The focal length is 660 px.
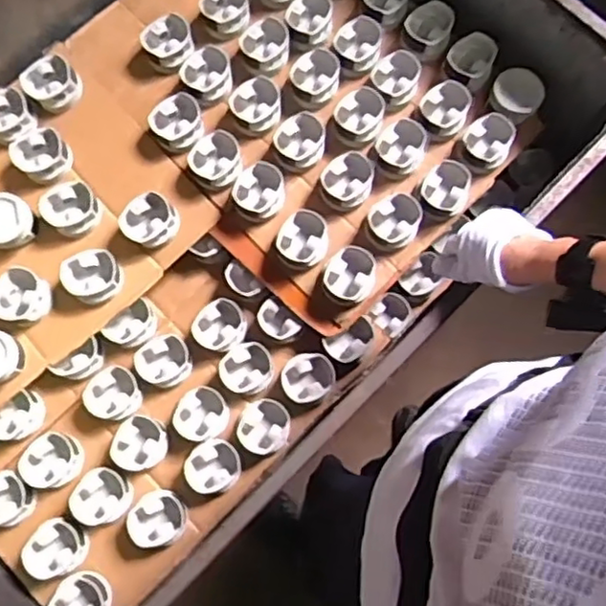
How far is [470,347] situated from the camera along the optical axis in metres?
1.383

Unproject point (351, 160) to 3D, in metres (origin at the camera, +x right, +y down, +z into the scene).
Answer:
(0.070, -0.205, 0.949)

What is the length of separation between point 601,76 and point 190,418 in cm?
75.0

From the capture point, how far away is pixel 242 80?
1022mm

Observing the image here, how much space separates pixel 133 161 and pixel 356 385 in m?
0.496

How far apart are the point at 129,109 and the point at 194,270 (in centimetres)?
26.9

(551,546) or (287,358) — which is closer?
(551,546)

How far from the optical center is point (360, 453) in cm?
132.9

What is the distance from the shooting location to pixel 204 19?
1.008m

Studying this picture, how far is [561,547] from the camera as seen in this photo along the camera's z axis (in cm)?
27.2

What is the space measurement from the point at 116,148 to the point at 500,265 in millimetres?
606

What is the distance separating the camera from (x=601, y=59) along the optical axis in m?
0.886

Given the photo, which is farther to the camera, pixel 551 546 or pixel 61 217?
pixel 61 217

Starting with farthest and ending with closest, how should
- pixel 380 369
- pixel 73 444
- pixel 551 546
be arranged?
pixel 73 444
pixel 380 369
pixel 551 546

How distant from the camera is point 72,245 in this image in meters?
0.970

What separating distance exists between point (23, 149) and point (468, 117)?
0.658 metres

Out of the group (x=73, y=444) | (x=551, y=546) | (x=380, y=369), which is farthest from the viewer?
(x=73, y=444)

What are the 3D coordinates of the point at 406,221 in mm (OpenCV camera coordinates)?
(147, -116, 944)

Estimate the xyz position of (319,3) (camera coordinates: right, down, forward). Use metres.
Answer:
(0.025, -0.457, 1.002)

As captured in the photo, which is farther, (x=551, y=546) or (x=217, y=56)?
(x=217, y=56)

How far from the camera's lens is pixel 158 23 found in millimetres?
991

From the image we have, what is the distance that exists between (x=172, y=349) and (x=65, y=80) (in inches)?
17.09

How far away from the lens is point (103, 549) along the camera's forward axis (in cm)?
92.1
